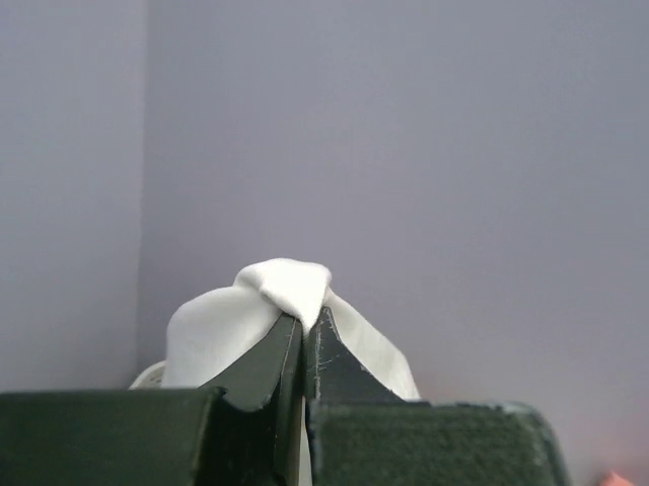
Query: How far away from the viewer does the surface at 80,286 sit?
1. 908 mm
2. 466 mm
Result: 2
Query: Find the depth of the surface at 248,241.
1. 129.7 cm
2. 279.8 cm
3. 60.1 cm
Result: 3
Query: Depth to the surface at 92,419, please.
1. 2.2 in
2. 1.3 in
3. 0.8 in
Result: 2
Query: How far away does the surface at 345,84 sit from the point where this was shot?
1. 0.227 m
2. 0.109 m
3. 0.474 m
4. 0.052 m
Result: 3
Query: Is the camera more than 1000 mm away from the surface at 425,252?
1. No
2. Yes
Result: 1
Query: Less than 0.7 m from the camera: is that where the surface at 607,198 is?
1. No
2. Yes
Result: 2
